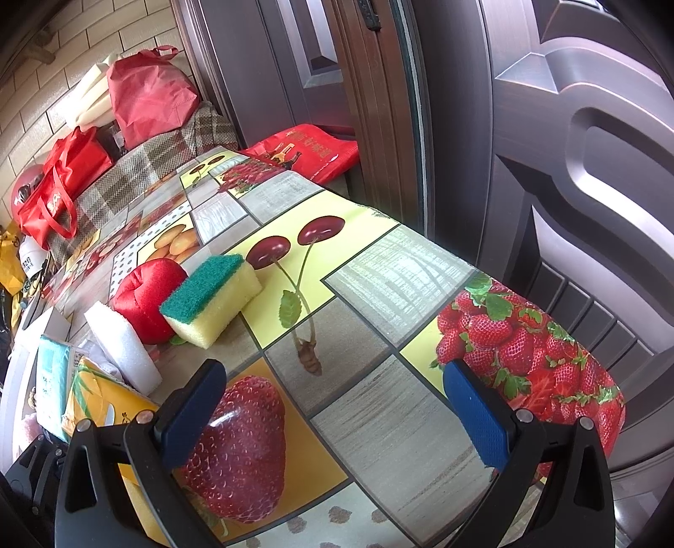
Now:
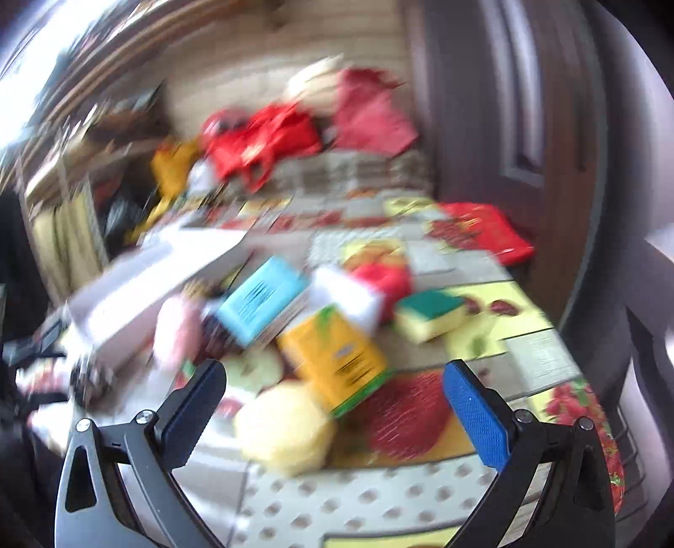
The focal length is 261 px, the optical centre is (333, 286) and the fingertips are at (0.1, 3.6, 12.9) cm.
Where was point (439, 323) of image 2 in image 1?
[217, 307]
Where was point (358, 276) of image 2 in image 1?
[120, 298]
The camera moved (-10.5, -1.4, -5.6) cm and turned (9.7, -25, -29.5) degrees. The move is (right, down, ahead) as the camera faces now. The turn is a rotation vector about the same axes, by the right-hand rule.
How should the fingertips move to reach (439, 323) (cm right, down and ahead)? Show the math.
Same point in image 1: (217, 307)
Lens distortion: too large to triangulate
Depth by eye ≈ 21.1 cm
Right of the camera ≈ 9.2 cm
Down from the camera ≈ 3.2 cm
From the fingertips = (right, down, depth) - fingertips = (9.2, 3.2, 21.1) - (0.1, 3.6, 12.9) = (9.1, -0.4, 8.2) cm
Between the fingers? no
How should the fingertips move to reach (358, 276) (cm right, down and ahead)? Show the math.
Same point in image 1: (120, 298)
Lens distortion: too large to triangulate
Depth by eye ≈ 25.9 cm
Right of the camera = (x - centre x) * depth / focal length = (358 - 333) * 25.9 / 261 = 2.5 cm
Down from the camera = (y - centre y) * depth / focal length = (276 - 286) * 25.9 / 261 = -1.0 cm
From the fingertips = (right, down, depth) - fingertips = (2.5, -1.0, 25.9) - (0.1, 3.6, 12.9) = (2.4, -4.6, 13.0) cm
Between the fingers? no
